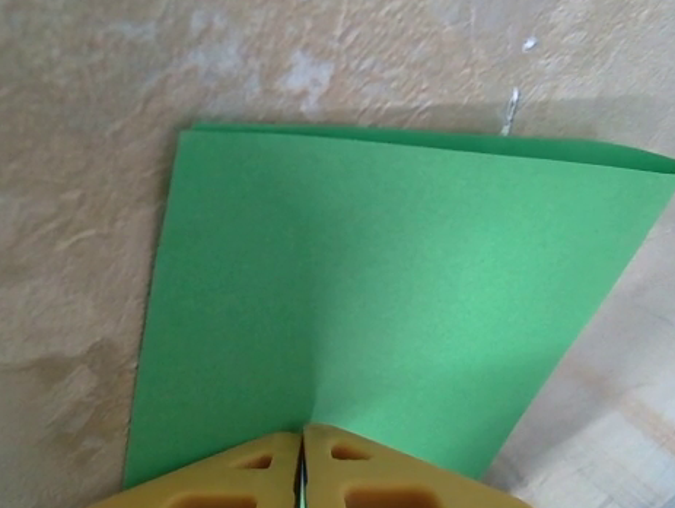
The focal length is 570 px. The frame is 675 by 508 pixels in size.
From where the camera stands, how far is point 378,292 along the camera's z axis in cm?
8.2

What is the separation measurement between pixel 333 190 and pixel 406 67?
1.6cm

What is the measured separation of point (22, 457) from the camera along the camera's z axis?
0.198 ft

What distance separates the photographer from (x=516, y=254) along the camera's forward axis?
0.322 feet

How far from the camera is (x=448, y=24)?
66 mm

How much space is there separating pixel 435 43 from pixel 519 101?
0.071 feet

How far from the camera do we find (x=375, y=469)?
0.250 feet

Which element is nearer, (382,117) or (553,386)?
(382,117)

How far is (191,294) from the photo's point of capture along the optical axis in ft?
0.205

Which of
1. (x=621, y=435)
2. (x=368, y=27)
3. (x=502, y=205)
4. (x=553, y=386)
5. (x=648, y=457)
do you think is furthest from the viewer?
(x=648, y=457)

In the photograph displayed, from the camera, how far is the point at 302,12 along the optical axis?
0.175 ft

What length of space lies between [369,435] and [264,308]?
0.153 ft

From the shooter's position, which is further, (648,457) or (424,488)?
(648,457)

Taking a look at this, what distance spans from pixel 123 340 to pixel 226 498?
0.084 feet

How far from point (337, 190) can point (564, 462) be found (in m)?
0.190

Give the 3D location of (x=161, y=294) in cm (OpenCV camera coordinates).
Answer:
(-1.9, 0.4, 6.0)

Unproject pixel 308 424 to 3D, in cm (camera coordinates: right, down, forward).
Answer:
(-0.5, 2.7, 9.1)

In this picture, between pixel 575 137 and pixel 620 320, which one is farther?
pixel 620 320

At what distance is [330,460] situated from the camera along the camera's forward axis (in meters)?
0.078

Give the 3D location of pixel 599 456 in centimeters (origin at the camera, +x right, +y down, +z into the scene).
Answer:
(11.0, 8.5, 24.9)

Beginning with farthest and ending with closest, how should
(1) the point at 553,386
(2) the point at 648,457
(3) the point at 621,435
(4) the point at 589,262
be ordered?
(2) the point at 648,457
(3) the point at 621,435
(1) the point at 553,386
(4) the point at 589,262

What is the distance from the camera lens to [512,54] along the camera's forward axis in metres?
0.076
